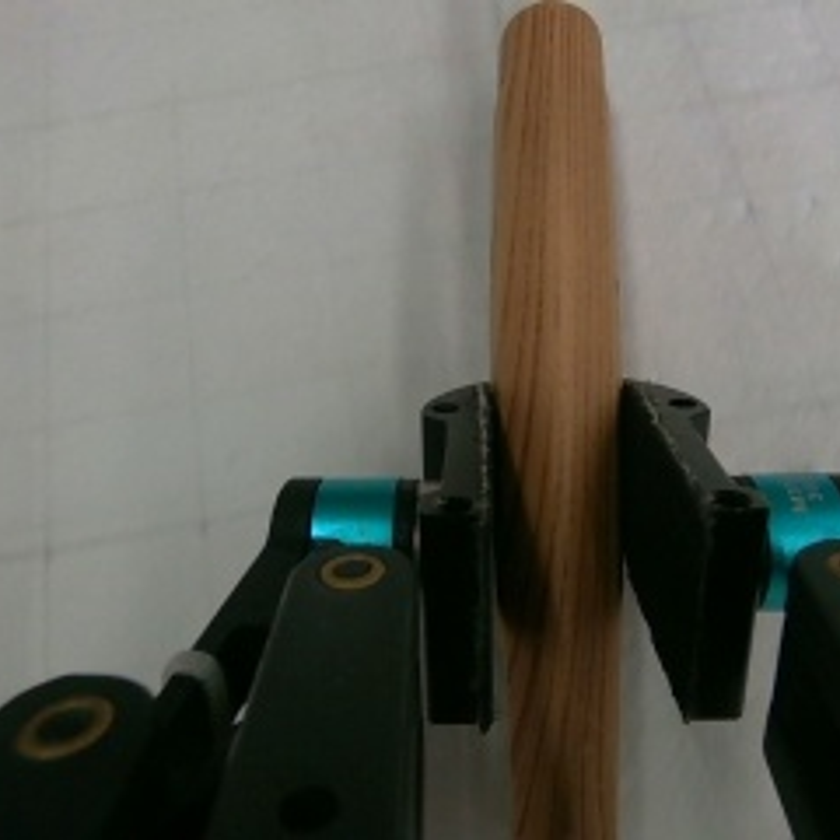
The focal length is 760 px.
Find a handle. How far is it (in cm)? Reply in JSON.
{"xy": [554, 351], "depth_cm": 9.2}
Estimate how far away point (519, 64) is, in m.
0.109
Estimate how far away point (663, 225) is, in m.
0.127
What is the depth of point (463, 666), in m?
0.072
